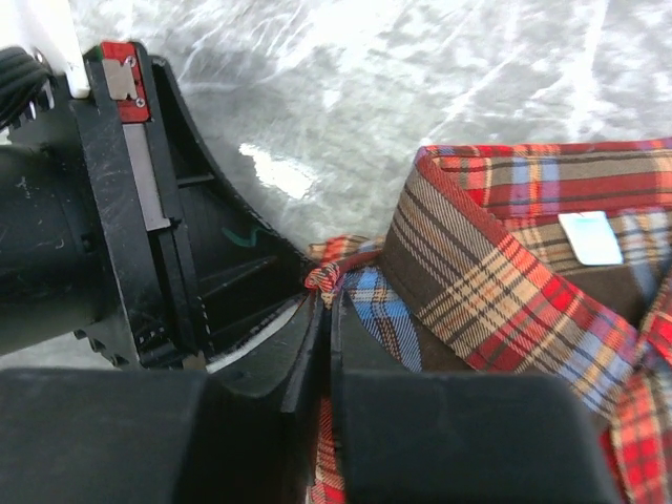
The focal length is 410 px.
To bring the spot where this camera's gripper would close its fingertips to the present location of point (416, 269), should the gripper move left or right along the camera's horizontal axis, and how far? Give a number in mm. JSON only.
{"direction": "right", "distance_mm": 32}

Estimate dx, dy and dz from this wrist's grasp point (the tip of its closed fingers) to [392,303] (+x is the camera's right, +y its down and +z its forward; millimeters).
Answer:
(24, 3, 12)

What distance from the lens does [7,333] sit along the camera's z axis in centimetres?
10.1

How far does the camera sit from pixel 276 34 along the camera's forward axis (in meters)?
0.21

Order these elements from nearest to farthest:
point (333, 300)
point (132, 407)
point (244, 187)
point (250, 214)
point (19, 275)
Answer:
point (132, 407) → point (19, 275) → point (333, 300) → point (250, 214) → point (244, 187)

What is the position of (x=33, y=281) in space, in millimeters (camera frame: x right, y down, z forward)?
(-76, 8, 99)

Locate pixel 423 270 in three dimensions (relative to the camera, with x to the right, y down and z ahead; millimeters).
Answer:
(29, 7, 149)

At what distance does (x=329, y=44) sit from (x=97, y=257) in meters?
0.16

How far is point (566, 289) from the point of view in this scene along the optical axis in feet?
0.48

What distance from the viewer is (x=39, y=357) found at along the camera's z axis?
0.678 feet

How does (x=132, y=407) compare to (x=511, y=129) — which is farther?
(x=511, y=129)

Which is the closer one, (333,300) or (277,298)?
(333,300)

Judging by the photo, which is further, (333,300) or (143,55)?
(333,300)

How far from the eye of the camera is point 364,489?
2.9 centimetres

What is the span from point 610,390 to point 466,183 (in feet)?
0.31

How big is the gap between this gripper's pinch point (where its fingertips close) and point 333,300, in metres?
0.02

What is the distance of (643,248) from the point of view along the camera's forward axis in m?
0.18

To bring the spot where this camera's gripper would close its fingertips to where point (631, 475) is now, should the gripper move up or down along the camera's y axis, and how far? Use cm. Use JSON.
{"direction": "down", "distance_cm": 8.1}

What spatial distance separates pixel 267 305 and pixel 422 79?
139 mm

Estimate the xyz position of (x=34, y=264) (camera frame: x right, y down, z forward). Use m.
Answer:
(-0.075, 0.003, 0.099)

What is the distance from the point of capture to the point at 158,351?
11.5 cm

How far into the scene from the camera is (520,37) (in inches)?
8.45

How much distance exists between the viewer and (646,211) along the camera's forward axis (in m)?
0.19

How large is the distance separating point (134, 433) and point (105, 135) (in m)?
0.09

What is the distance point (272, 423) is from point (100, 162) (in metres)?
0.09

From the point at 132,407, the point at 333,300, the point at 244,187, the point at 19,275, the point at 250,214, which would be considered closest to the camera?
the point at 132,407

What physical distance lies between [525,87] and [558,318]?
0.13 metres
